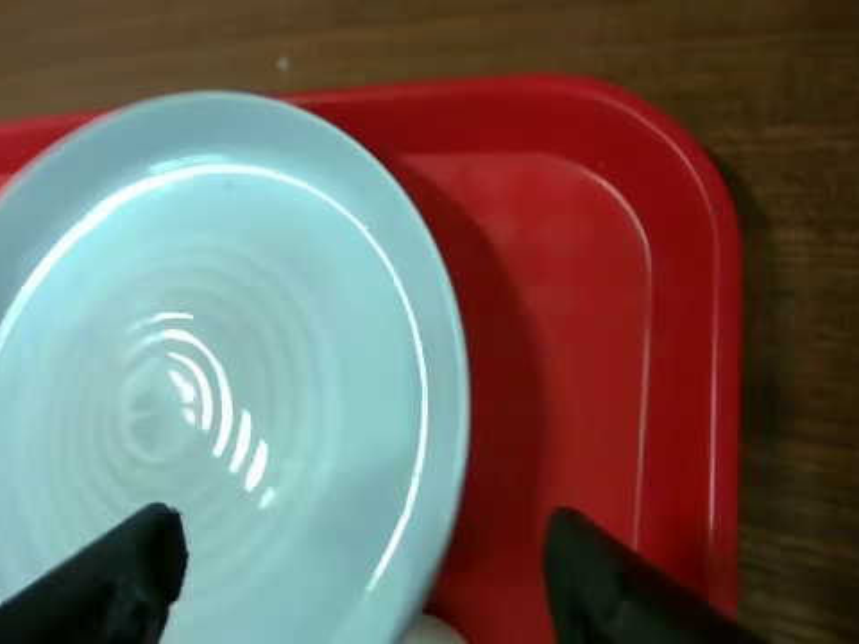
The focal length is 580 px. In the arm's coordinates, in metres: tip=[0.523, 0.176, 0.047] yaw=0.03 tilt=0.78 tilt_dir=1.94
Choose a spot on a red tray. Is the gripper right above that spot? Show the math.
Red tray: pixel (562, 185)
Spot straight below the gripper: (413, 524)
Error right in the image ≈ 0.039 m
Error up in the image ≈ 0.082 m
Image right, in the arm's axes = (cos(yaw), sin(yaw)) = (cos(0.03), sin(0.03)) = (1.000, 0.030)
Image up, in the arm's axes = (-sin(yaw), cos(yaw)) = (-0.030, 1.000)
Move = error right × image right + error up × image up = 0.039 × (1.000, 0.030) + 0.082 × (-0.030, 1.000) = (0.037, 0.083) m
Target = tip + move = (0.523, 0.176) + (0.037, 0.083) = (0.560, 0.259) m
Distance to move = √(0.037² + 0.083²) = 0.091 m
Lined up (within 0.02 m)? 0.091 ≥ 0.02, so no
